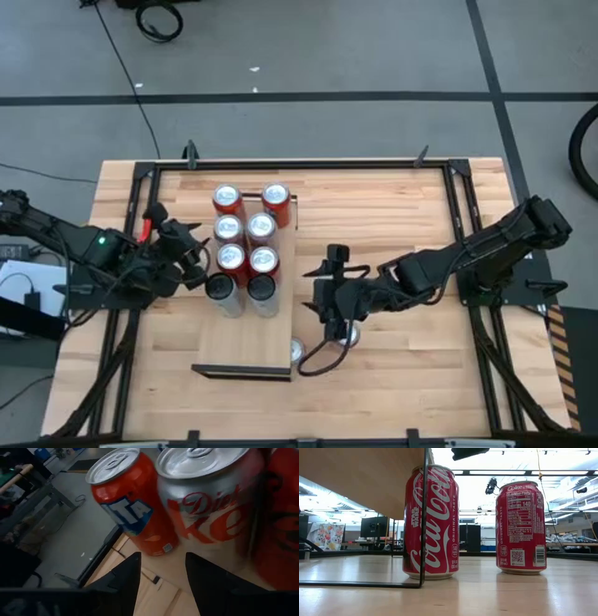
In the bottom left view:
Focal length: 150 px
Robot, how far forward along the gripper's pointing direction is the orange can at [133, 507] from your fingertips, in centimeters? Approximately 3.0 cm.
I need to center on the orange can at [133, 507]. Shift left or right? Left.
